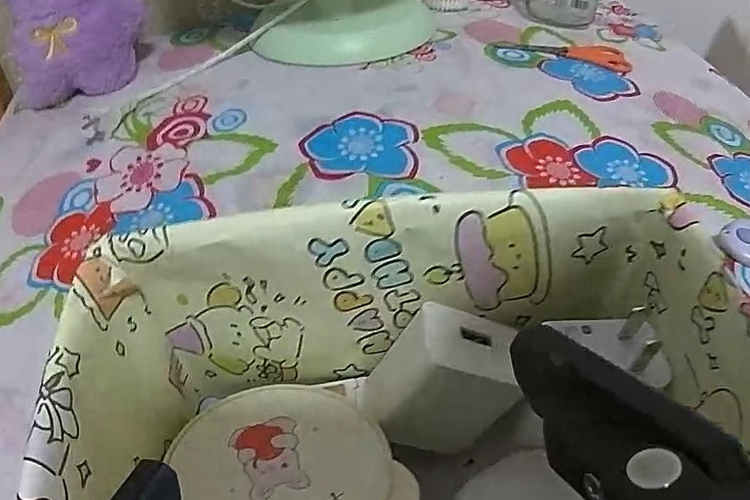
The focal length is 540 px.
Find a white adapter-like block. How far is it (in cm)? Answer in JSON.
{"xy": [440, 386], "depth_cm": 16.3}
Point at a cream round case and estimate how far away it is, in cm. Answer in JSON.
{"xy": [275, 457], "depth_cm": 16.3}
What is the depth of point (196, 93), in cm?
39.9
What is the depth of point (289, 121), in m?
0.362
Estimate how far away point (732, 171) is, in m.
0.327
